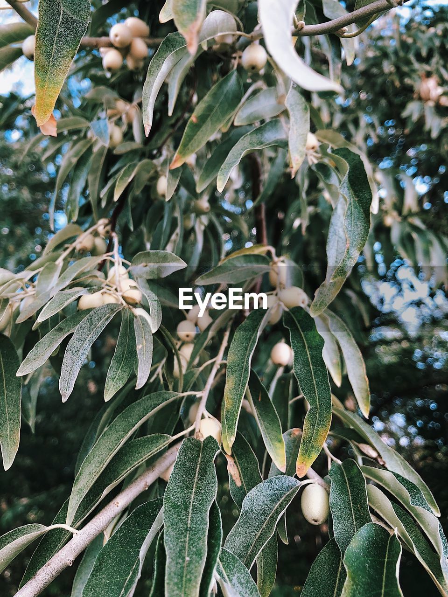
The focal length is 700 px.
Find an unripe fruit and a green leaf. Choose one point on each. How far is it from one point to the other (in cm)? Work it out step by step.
Unripe fruit: pixel (315, 503), depth: about 24.5 cm
Green leaf: pixel (345, 228), depth: about 24.9 cm
Offset across the image: about 9.7 cm
Depth offset = 24.9 - 24.5 = 0.4 cm
Straight-line distance = sqrt(offset across the image^2 + depth offset^2) = sqrt(9.7^2 + 0.4^2) = 9.7 cm
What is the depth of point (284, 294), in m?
0.313
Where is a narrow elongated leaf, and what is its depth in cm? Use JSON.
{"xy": [309, 384], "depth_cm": 25.3}
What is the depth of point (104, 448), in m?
0.237
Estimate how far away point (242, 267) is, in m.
0.309
